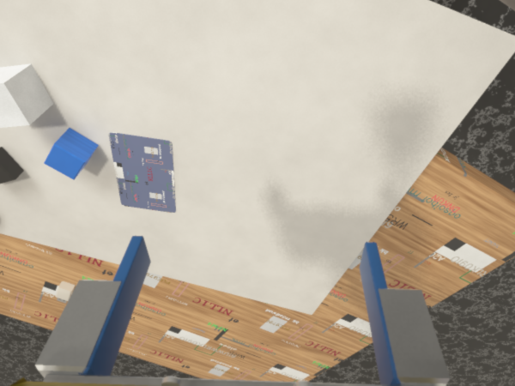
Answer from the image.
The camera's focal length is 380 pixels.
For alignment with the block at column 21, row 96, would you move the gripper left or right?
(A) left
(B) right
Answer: A
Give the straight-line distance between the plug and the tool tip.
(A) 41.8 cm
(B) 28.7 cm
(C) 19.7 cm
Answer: A
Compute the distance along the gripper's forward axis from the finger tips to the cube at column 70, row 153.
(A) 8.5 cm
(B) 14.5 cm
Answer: B
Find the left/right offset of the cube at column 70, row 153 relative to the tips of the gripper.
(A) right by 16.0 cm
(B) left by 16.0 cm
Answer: B
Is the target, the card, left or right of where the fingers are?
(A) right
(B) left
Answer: B
